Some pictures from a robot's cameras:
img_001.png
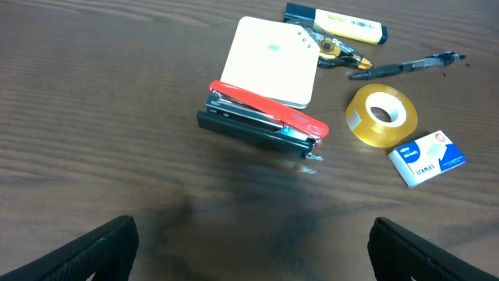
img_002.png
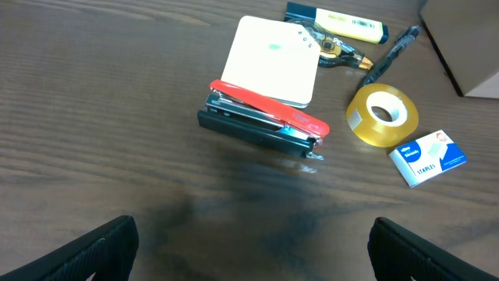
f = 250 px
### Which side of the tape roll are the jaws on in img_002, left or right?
left

